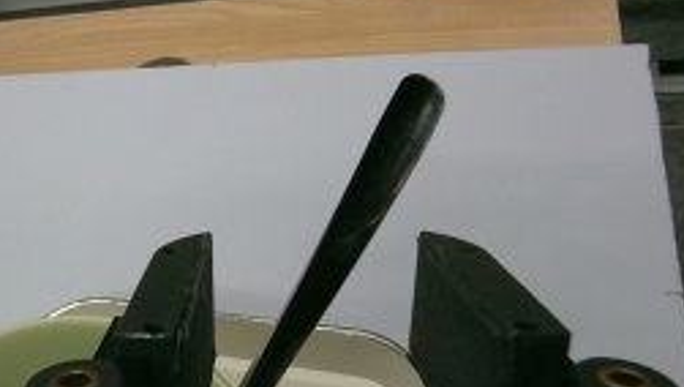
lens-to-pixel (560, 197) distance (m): 0.223
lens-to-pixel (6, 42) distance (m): 0.413
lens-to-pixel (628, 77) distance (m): 0.257
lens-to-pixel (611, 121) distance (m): 0.243
